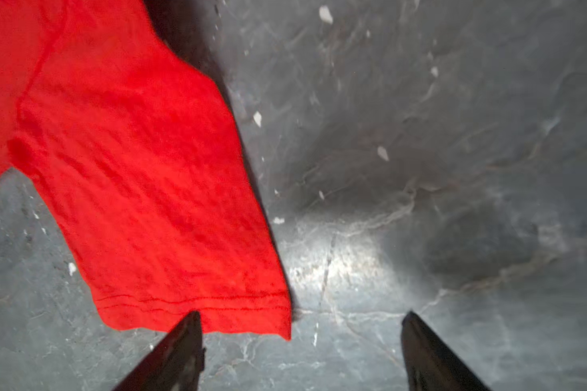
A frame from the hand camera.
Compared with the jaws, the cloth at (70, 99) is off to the left.
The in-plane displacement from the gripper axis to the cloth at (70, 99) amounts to 144 mm to the left and 49 mm up.
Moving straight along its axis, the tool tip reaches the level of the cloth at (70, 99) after 110 mm.
